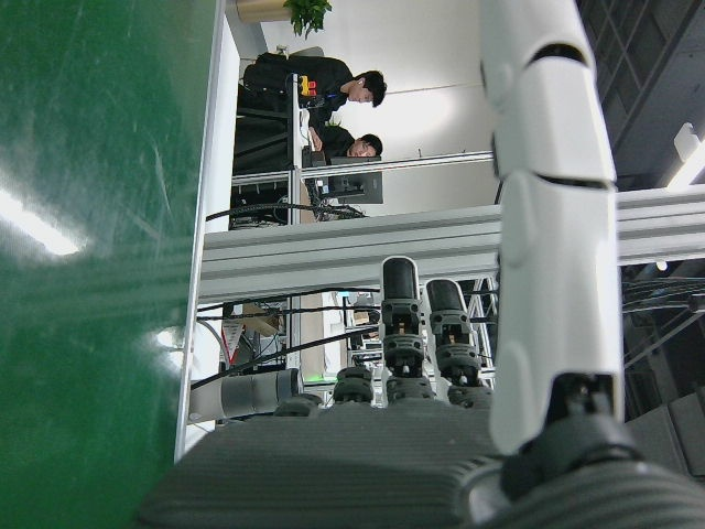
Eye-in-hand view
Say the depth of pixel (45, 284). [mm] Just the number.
171
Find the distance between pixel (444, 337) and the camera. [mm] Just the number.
237
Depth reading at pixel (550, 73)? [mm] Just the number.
94
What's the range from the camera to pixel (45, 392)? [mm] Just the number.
165
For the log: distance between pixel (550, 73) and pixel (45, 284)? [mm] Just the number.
165
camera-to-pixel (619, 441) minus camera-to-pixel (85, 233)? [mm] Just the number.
-113
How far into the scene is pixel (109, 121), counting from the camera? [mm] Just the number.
224
